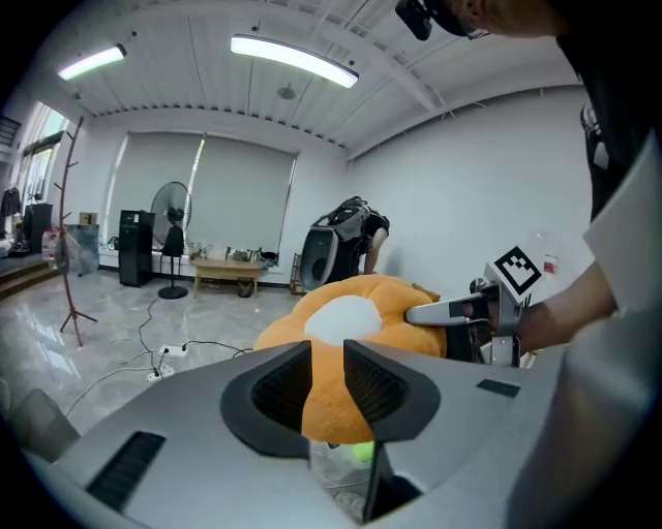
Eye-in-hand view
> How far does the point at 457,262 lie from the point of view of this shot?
1.18 m
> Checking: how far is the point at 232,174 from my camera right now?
2.24 m
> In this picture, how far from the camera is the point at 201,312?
1.42 m
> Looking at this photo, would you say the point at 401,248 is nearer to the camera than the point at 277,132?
yes
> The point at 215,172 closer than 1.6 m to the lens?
no
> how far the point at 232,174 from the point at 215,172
0.30 m
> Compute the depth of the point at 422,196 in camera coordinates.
1.55 m
